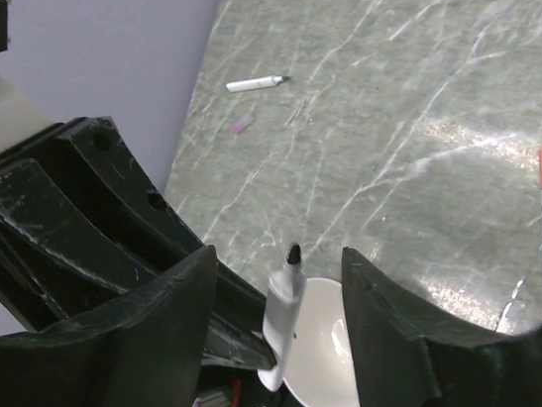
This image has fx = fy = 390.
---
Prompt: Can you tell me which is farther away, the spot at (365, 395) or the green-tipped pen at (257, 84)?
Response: The green-tipped pen at (257, 84)

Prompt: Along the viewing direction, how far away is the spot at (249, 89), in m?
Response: 0.514 m

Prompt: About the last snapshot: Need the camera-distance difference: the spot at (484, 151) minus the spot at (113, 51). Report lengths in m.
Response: -0.242 m

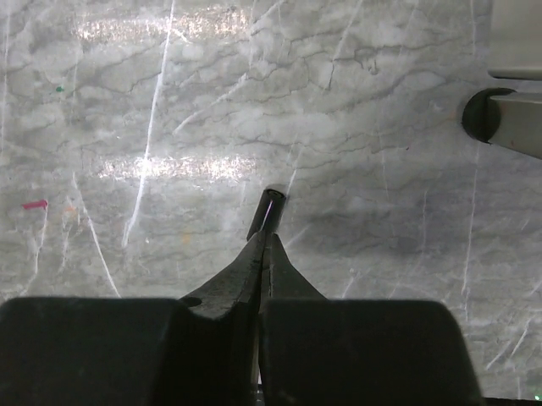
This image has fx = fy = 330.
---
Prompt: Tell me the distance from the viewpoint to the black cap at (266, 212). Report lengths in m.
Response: 0.171 m

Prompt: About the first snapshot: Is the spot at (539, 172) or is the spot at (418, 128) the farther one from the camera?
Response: The spot at (418, 128)

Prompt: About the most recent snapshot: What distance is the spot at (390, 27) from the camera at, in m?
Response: 0.139 m

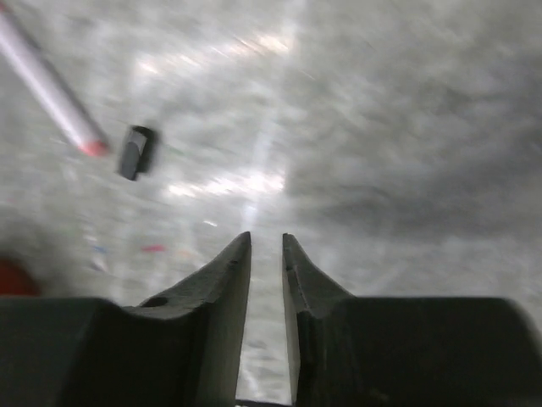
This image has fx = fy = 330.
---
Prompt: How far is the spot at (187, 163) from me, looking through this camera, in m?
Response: 0.194 m

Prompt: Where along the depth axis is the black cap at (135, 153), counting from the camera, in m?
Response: 0.194 m

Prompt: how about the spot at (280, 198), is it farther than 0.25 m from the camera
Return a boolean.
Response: False

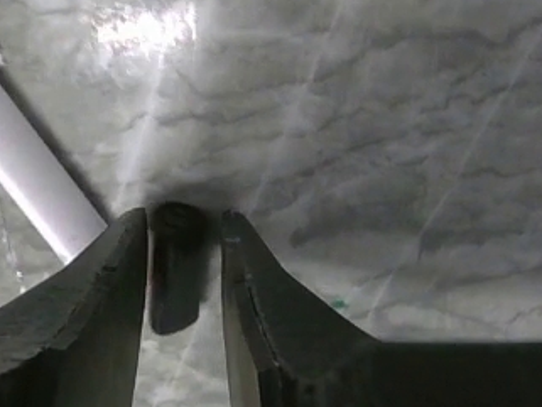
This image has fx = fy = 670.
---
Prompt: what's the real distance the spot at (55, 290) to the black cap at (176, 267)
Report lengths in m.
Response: 0.056 m

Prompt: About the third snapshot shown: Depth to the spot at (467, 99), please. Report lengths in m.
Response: 0.150 m

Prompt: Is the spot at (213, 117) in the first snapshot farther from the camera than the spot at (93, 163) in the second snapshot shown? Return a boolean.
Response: True

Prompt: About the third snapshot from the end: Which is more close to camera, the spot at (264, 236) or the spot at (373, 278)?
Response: The spot at (264, 236)

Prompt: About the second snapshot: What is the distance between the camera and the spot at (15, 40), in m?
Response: 0.158 m

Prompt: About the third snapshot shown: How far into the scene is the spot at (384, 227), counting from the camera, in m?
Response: 0.180 m

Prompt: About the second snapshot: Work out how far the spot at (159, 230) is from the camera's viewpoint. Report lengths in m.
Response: 0.188 m

